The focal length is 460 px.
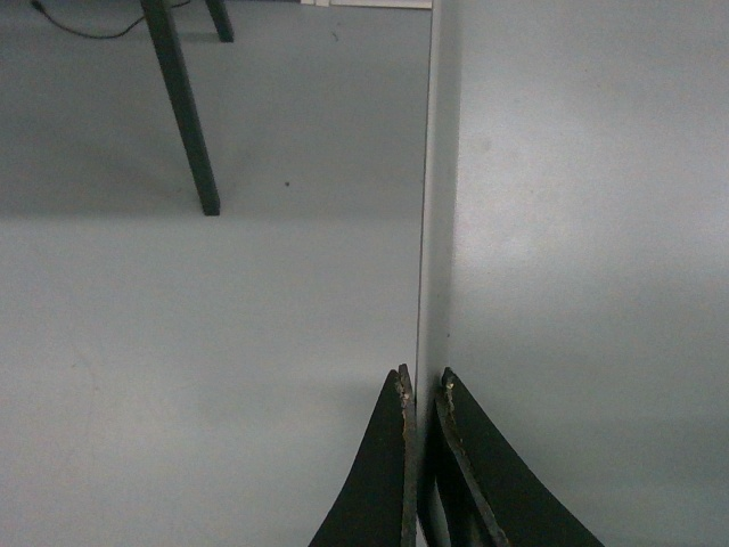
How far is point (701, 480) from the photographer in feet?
0.328

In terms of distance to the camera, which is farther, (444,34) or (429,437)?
(444,34)

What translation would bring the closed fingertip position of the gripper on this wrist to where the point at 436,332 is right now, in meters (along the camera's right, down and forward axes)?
(0.005, -0.011, 0.006)

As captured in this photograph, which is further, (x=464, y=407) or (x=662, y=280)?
(x=662, y=280)

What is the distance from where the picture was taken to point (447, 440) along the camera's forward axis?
8.1 cm

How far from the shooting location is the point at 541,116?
11.7 cm

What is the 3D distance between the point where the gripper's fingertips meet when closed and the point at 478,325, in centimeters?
2.1

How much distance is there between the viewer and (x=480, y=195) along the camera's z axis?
11.3 cm

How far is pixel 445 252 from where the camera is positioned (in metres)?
0.110

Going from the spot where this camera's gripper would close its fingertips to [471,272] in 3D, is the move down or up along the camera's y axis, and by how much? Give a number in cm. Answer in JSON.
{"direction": "up", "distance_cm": 2.5}

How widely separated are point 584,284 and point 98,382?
3.128 ft

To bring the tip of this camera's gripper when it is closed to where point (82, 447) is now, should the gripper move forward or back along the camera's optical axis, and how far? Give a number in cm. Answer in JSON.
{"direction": "forward", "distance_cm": 70.5}

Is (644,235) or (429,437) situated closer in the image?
(429,437)

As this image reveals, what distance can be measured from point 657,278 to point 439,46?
0.261 feet

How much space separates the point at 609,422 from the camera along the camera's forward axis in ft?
0.335

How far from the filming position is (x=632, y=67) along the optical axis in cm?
12.0

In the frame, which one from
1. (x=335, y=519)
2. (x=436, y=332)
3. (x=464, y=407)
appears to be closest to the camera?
(x=335, y=519)

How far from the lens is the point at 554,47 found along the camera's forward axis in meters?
0.121

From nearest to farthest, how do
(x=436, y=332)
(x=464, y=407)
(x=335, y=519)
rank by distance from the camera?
(x=335, y=519)
(x=464, y=407)
(x=436, y=332)

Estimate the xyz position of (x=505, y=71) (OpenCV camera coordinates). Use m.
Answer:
(0.034, -0.055, 0.119)

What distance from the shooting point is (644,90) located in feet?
0.389

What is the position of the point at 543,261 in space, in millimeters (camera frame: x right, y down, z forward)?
(40, -5, 110)

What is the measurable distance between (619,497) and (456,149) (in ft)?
0.288

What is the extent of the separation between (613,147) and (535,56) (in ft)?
0.103

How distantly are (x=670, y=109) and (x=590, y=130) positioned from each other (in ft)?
0.072

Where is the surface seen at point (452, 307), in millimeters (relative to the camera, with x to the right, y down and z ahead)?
(18, 6, 108)

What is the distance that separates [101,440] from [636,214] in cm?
94.0
